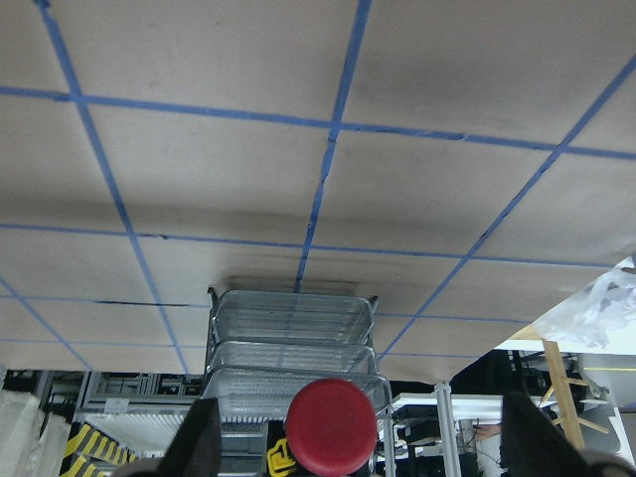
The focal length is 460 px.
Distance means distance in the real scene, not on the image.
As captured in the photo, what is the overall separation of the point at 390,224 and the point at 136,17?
34.0cm

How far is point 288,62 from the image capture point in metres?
0.35

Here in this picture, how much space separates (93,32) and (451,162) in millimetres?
333

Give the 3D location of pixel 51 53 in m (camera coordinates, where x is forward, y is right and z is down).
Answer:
(0.328, -0.195, -0.132)

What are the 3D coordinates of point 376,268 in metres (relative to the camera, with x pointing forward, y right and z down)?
(0.631, 0.074, 0.043)

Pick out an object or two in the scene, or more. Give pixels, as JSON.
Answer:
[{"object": "red cap", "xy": [332, 424]}, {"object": "shelf", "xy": [294, 343]}]

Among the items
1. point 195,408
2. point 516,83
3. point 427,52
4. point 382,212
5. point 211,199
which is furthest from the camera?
point 382,212

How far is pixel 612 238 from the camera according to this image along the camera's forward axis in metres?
0.62

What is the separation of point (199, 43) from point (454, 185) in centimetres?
29.7

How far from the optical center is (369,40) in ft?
1.14

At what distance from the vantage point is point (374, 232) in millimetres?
557

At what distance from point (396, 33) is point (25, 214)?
397mm

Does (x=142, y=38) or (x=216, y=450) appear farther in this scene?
(x=142, y=38)

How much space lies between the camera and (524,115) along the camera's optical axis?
0.43 meters

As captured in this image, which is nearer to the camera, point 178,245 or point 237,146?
point 237,146

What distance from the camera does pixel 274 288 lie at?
2.136 ft

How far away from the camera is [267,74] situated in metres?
0.36

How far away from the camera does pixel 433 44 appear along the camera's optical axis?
356 mm
